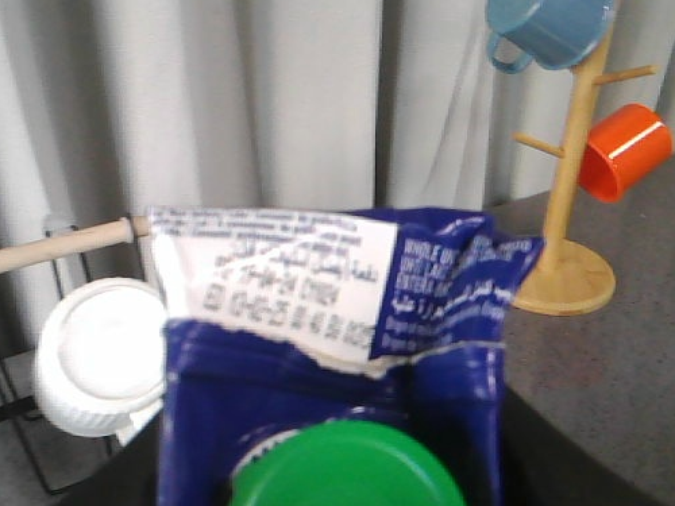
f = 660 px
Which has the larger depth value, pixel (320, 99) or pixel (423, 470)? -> pixel (320, 99)
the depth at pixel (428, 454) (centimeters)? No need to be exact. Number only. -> 8
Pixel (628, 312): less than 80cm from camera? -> yep
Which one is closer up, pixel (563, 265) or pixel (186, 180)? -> pixel (186, 180)
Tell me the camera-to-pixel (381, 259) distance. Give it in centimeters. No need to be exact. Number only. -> 9
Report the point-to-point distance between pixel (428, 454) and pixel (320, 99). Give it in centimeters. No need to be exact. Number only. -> 54
